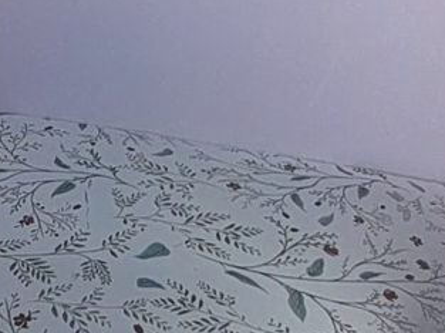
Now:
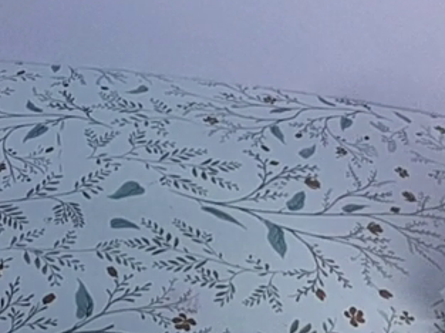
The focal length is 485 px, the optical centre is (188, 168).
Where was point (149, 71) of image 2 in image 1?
[174, 135]
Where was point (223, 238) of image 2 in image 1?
[246, 301]
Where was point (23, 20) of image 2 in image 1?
[54, 77]
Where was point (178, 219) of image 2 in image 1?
[202, 282]
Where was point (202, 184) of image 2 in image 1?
[225, 248]
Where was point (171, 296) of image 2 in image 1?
out of view
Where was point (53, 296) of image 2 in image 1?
out of view
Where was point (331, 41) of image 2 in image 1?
[351, 112]
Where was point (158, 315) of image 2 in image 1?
out of view
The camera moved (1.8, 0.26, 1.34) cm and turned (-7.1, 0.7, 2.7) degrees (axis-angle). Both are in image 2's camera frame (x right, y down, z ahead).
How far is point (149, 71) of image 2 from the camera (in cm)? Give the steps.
Same point in image 1: (174, 135)
Lens distortion: small
Without the rotation = (174, 135) rotated by (7.1, -0.7, -2.7) degrees = (165, 75)
Disparity in x = 165 - 149 = 16 px
Pixels from centre = 165 - 188 = -23 px
Depth = (focal length × move right - pixels from centre × move ahead) / disparity = (485 × 1.8 - (-23) × 1.34) / 16 = (873 - (-30.82)) / 16 = 903.82 / 16 = 56.5 cm
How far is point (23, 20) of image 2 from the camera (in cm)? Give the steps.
Same point in image 1: (54, 77)
Lens distortion: too large to triangulate
Depth ≈ 52.1 cm
